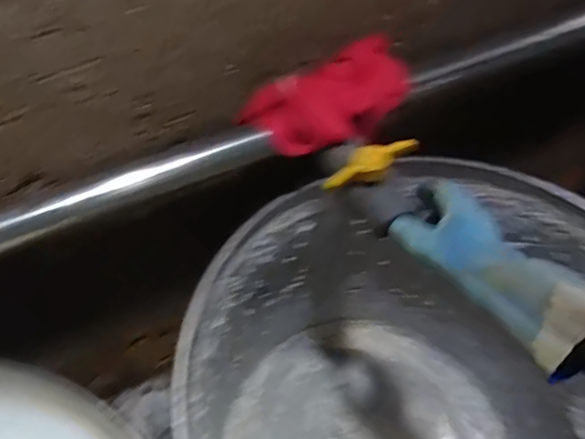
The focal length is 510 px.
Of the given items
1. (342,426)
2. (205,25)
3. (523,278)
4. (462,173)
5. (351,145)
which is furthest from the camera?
(342,426)

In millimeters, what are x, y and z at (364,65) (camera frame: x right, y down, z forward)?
(103, -228, 780)

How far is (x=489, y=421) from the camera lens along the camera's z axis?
1389mm

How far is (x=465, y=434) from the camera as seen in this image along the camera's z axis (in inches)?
54.49

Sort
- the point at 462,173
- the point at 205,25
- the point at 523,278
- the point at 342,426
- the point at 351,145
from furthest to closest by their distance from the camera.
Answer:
1. the point at 342,426
2. the point at 462,173
3. the point at 351,145
4. the point at 205,25
5. the point at 523,278

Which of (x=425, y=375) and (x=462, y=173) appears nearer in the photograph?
(x=462, y=173)

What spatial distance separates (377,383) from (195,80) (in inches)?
41.14

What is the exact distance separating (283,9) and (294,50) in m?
0.06

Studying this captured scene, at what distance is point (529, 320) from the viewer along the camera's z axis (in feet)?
1.74

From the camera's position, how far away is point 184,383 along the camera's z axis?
2.258ft

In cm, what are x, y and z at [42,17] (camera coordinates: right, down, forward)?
(-27.6, -22.2, 54.8)

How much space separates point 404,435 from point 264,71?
107.4cm

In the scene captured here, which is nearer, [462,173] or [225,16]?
[225,16]

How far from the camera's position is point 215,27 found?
675 mm

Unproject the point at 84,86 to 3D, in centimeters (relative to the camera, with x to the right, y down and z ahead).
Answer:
(-26.6, -17.0, 63.8)

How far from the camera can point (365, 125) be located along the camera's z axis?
760 millimetres

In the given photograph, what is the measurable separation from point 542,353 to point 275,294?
0.69 metres

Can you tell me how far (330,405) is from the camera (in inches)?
54.81

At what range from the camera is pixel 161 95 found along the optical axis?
27.90 inches

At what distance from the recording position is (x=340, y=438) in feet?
4.46

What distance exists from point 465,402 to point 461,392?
0.091 feet

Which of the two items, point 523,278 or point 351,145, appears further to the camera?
point 351,145

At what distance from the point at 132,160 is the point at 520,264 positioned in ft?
1.78
